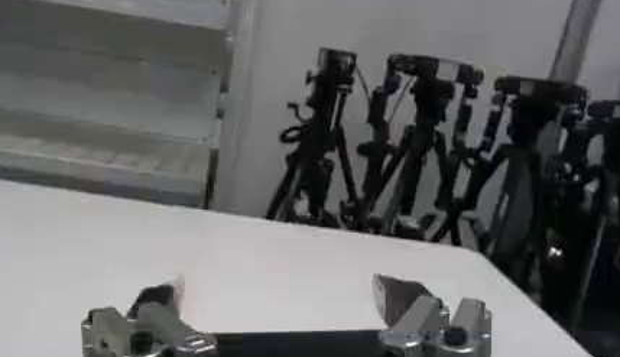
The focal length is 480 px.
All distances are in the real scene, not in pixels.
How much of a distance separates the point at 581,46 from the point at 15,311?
179.3 cm

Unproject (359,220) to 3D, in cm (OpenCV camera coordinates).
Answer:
(12.1, 10.6, 122.5)

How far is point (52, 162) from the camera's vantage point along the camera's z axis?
1024mm

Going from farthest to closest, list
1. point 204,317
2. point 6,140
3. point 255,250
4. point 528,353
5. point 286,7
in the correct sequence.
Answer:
point 286,7 > point 6,140 > point 255,250 > point 528,353 > point 204,317

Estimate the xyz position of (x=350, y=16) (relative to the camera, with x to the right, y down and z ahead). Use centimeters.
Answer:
(12.4, -50.9, 153.6)

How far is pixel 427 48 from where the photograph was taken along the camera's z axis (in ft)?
5.253

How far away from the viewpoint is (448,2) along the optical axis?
157.2cm

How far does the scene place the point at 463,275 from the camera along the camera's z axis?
0.662 metres

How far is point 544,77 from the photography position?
169.5 centimetres

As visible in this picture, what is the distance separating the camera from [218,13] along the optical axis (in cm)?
100.3

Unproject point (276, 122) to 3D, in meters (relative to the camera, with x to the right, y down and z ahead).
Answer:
(-0.110, -0.181, 1.547)

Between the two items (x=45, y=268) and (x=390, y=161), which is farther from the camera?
(x=390, y=161)

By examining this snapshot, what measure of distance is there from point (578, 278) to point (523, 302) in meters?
0.806

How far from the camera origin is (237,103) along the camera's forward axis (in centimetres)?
139.9

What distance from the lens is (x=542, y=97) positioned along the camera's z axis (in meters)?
1.222

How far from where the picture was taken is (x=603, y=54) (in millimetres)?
1686

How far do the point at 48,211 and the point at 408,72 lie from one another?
881 mm

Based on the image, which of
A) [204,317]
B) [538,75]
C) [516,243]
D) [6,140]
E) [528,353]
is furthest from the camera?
[538,75]

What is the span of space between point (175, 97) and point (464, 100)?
80.4 cm

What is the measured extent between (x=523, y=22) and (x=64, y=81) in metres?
1.447

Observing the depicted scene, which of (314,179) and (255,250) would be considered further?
(314,179)

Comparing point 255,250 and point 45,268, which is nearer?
point 45,268

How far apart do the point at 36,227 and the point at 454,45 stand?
4.658 ft
